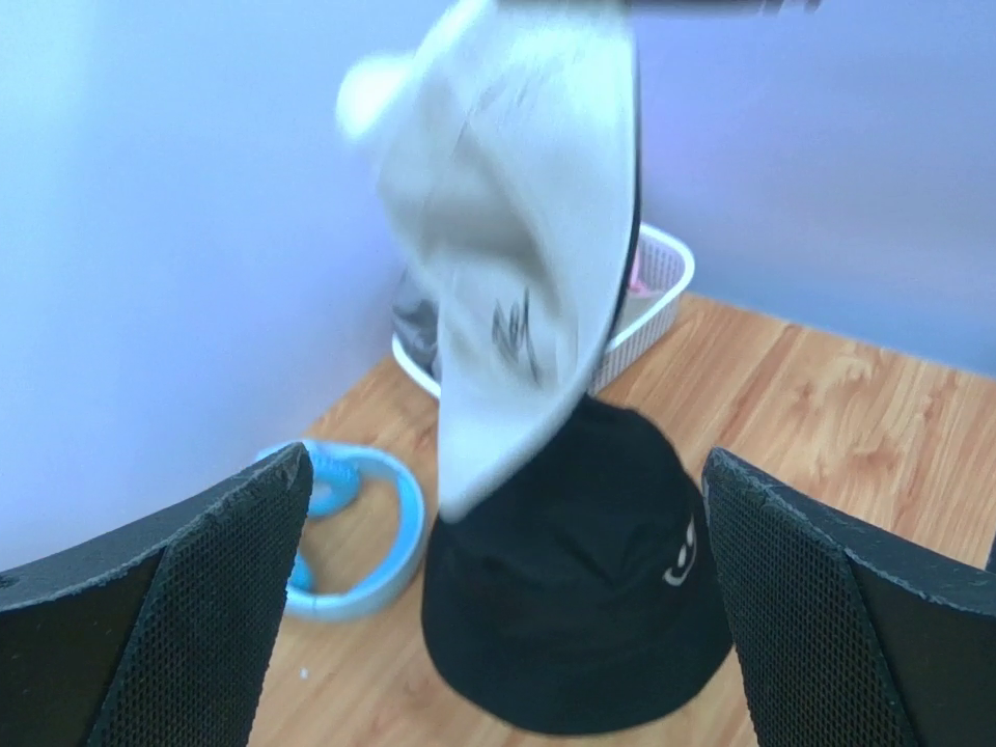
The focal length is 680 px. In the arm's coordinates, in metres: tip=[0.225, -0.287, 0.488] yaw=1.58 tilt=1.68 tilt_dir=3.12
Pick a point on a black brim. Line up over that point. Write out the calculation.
Black brim: pixel (598, 693)
Going straight down, the gripper lands: below the image
Error right in the image ~ -0.011 m
Error up in the image ~ 0.089 m
Image right, in the arm's axes = (cos(yaw), sin(yaw)) = (cos(1.58), sin(1.58)) = (-0.009, 1.000)
Image up, in the arm's axes = (-sin(yaw), cos(yaw)) = (-1.000, -0.009)
Move = error right * image right + error up * image up = -0.011 * (-0.009, 1.000) + 0.089 * (-1.000, -0.009) = (-0.089, -0.012) m
Target = tip + move = (0.225, -0.287) + (-0.089, -0.012) = (0.136, -0.299) m
Length of the move = sqrt((-0.089)**2 + (-0.012)**2) = 0.090 m
Already lined up (within 0.02 m)? 0.090 >= 0.02, so no
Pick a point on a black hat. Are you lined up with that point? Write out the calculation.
Black hat: pixel (575, 626)
Going straight down, the gripper lands: below the image
Error right in the image ~ -0.016 m
Error up in the image ~ 0.102 m
Image right, in the arm's axes = (cos(yaw), sin(yaw)) = (cos(1.58), sin(1.58)) = (-0.009, 1.000)
Image up, in the arm's axes = (-sin(yaw), cos(yaw)) = (-1.000, -0.009)
Move = error right * image right + error up * image up = -0.016 * (-0.009, 1.000) + 0.102 * (-1.000, -0.009) = (-0.102, -0.017) m
Target = tip + move = (0.225, -0.287) + (-0.102, -0.017) = (0.123, -0.304) m
Length of the move = sqrt((-0.102)**2 + (-0.017)**2) = 0.103 m
Lined up (within 0.02 m)? 0.103 >= 0.02, so no
